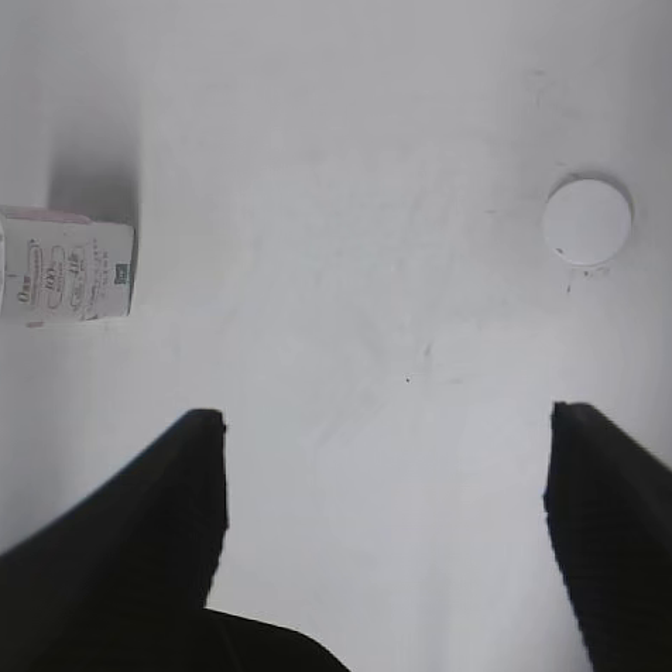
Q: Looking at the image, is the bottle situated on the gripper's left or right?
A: Left.
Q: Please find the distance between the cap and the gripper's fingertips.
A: About 0.226 metres.
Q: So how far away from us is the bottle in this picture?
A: About 0.322 metres.
